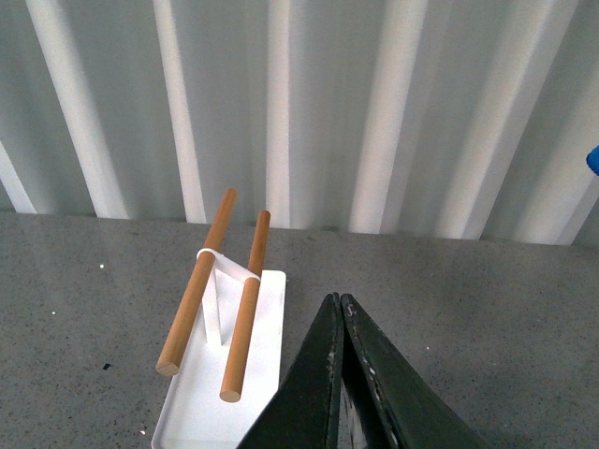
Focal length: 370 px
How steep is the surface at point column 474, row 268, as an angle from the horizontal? 0°
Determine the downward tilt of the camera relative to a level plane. 32°
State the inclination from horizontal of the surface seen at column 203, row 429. 0°
